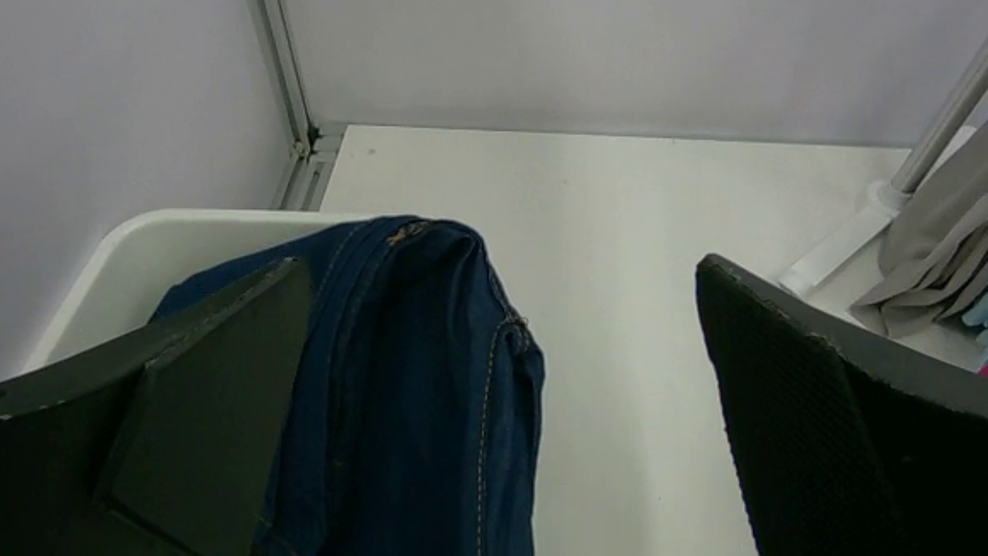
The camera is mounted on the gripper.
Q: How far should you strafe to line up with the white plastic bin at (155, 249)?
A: That's 25.9 cm to the left.
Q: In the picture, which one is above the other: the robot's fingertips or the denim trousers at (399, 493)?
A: The robot's fingertips appear above the denim trousers at (399, 493) in the picture.
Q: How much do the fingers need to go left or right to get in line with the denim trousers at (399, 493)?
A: Probably 5.2 cm to the left.
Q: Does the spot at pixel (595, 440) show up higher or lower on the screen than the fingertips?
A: The spot at pixel (595, 440) is lower in the shot.
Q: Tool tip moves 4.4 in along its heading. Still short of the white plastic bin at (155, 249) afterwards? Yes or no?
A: yes
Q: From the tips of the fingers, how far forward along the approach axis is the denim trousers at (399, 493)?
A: The denim trousers at (399, 493): 2.3 cm.
